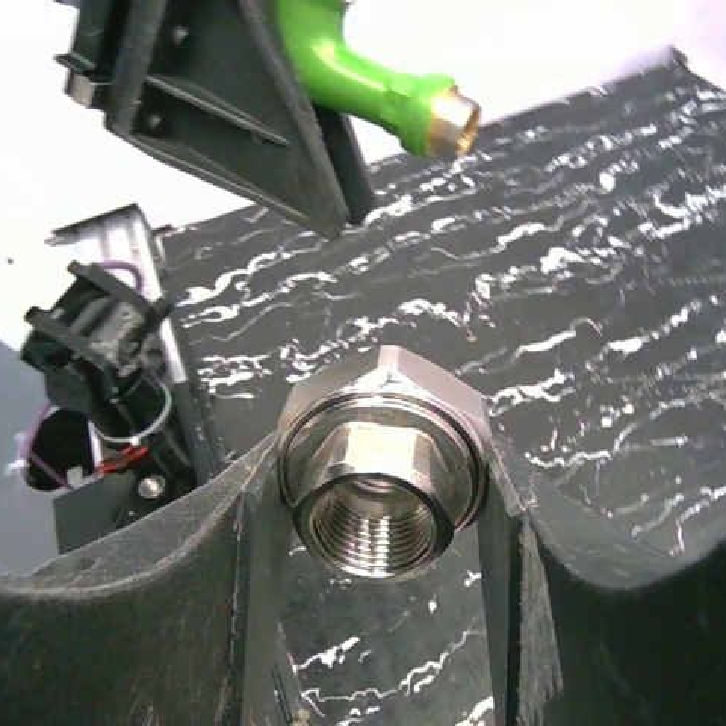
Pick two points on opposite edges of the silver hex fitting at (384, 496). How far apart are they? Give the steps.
True size ~ 4.6 cm
Edge pixels: (384, 347), (384, 580)
Size in the image = 580 - 347 = 233 px
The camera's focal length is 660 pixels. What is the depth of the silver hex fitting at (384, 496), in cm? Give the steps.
Depth = focal length * true size / size in the image = 660 * 4.6 / 233 = 13.0 cm
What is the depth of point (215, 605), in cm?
8.9
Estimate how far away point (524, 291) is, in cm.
61.4
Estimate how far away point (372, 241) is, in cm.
68.3
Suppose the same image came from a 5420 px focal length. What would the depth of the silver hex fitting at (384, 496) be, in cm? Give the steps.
Depth = focal length * true size / size in the image = 5420 * 4.6 / 233 = 107.0 cm
